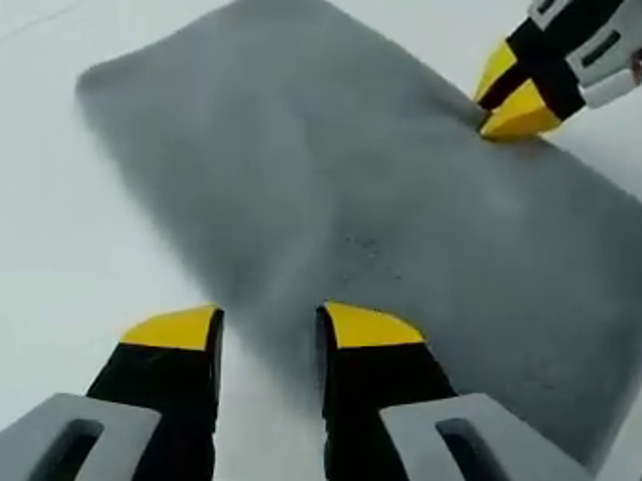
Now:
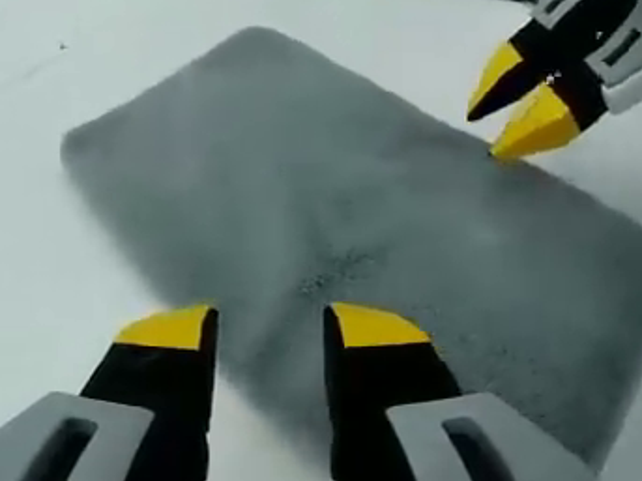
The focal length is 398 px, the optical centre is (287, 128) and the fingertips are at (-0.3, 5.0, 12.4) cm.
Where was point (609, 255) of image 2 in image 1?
[618, 236]
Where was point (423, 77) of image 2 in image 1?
[446, 48]
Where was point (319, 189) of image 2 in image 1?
[336, 147]
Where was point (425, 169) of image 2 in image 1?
[442, 135]
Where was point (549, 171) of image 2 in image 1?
[562, 147]
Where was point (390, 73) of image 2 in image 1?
[413, 39]
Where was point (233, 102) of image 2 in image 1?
[254, 52]
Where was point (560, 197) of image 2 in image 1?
[572, 173]
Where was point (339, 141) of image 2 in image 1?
[358, 99]
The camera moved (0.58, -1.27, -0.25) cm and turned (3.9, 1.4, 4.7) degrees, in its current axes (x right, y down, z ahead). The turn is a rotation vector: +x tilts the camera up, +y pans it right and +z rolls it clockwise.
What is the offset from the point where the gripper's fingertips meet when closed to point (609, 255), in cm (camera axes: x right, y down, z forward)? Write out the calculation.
Match in image 1: (618, 236)
Lens distortion: too large to triangulate
Estimated depth ≈ 17.3 cm
Right of the camera ≈ 19.6 cm
Down from the camera ≈ 7.7 cm
Offset = (right, down, depth) − fingertips = (19.6, 7.7, 17.3) − (-0.3, 5.0, 12.4) = (19.9, 2.7, 4.9) cm
Between the fingers? no
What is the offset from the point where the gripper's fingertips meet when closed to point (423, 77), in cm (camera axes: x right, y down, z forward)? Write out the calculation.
Match in image 1: (446, 48)
Lens distortion: too large to triangulate
Estimated depth ≈ 31.7 cm
Right of the camera ≈ 11.4 cm
Down from the camera ≈ -4.3 cm
Offset = (right, down, depth) − fingertips = (11.4, -4.3, 31.7) − (-0.3, 5.0, 12.4) = (11.7, -9.3, 19.3) cm
Between the fingers? no
